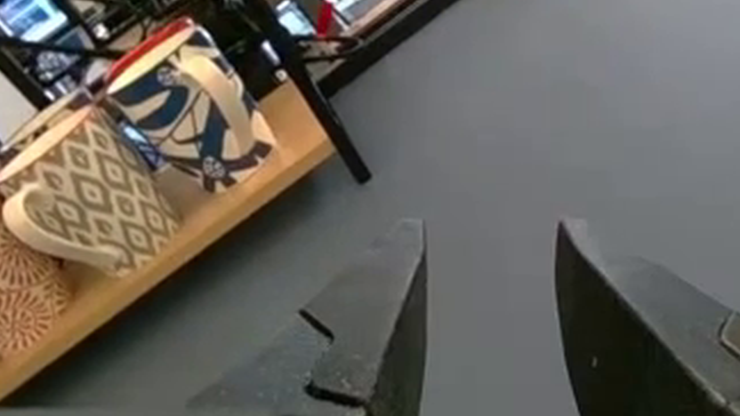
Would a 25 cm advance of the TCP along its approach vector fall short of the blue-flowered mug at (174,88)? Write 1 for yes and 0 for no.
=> 1
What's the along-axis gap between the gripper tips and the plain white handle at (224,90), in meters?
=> roughly 0.391 m
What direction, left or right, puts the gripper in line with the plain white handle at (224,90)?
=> left
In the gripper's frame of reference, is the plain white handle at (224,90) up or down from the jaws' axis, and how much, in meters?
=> 0.089 m down
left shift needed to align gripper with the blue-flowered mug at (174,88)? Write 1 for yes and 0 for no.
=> 1
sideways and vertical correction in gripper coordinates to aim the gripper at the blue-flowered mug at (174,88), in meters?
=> 0.189 m left, 0.084 m down
